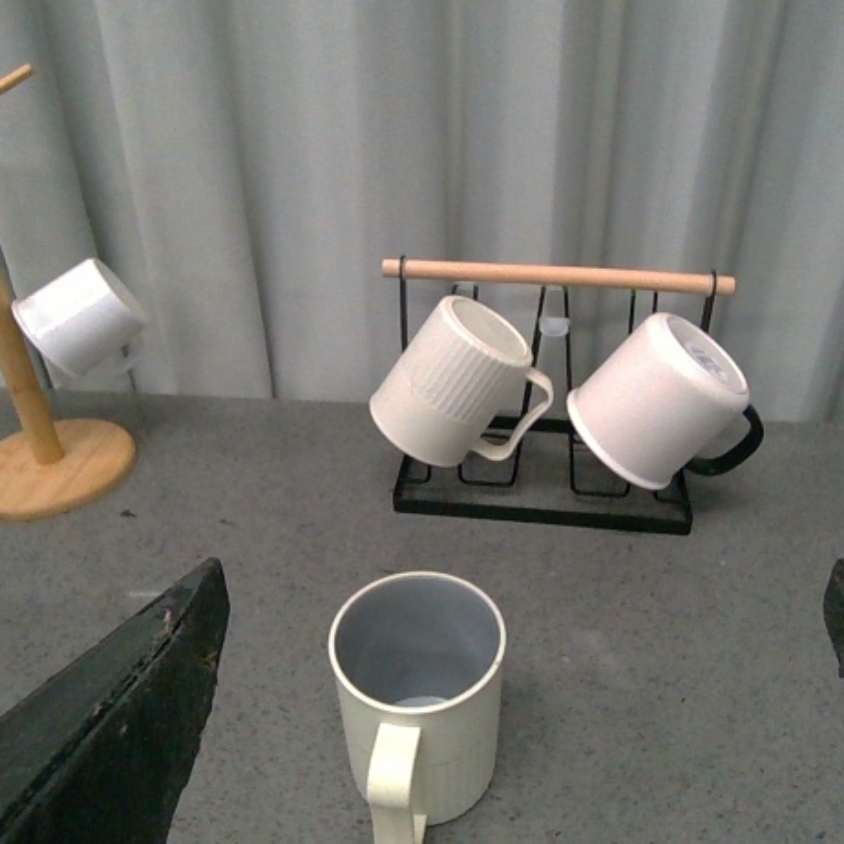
Prompt: Sideways distance, fingertips to the cup at pixel (419, 693) (m)?
Response: 0.028 left

Prompt: How far should the fingers shift up or down, in the wrist frame, to be in line with the cup at pixel (419, 693) (m)?
Response: 0.276 down

Prompt: Along the approach vector, what's the offset from the TCP to the cup at pixel (419, 693) (m)? Digits only.
Response: 0.203

